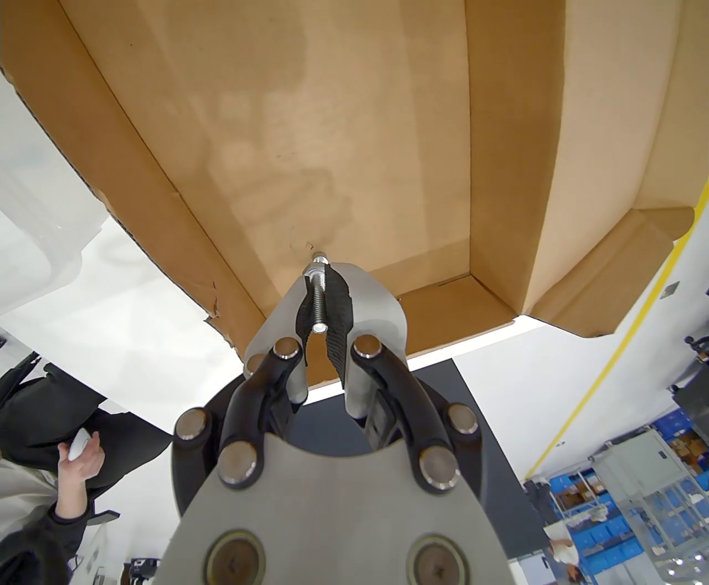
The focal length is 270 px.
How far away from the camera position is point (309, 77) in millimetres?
149

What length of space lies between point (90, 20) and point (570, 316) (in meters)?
0.354

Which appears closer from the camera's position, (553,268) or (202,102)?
(202,102)

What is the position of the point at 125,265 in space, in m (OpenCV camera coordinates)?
(-0.166, -0.013, 0.206)

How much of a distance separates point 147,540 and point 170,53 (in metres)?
5.292

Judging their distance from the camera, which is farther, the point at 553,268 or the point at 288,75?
the point at 553,268

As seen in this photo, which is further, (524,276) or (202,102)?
(524,276)

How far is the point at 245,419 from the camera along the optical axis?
66 mm

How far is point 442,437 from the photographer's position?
0.062 metres

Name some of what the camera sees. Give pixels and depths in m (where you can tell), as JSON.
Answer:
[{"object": "box floor", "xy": [332, 138], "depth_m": 0.170}, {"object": "threaded metal bolt", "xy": [318, 298]}]

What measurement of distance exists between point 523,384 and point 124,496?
12.263ft

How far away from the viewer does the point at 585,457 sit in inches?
157.23

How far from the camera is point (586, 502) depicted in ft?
12.341

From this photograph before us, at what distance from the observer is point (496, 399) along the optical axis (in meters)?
2.098

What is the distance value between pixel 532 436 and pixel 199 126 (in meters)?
3.947

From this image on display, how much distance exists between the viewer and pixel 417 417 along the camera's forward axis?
0.219 ft

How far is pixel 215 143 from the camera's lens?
6.41 inches

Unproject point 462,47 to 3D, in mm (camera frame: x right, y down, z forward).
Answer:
(73, -138, 147)
